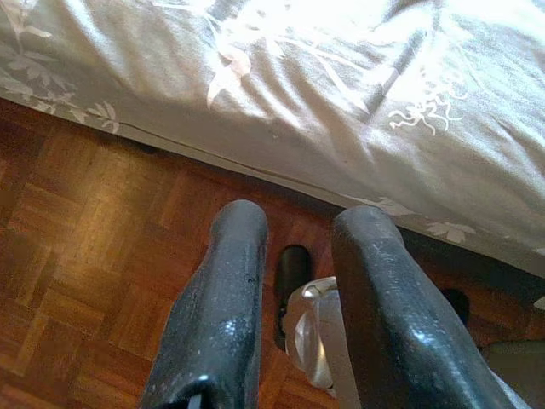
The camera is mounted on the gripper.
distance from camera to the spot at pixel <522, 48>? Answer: 25.1 centimeters, roughly.
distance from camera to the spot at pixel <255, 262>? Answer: 7.3 centimeters, roughly.
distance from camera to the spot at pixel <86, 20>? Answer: 27.8 centimeters, roughly.
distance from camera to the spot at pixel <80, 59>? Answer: 29.3 centimeters, roughly.
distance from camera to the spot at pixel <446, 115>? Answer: 25.3 centimeters, roughly.
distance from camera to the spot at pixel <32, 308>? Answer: 71.1 centimeters, roughly.
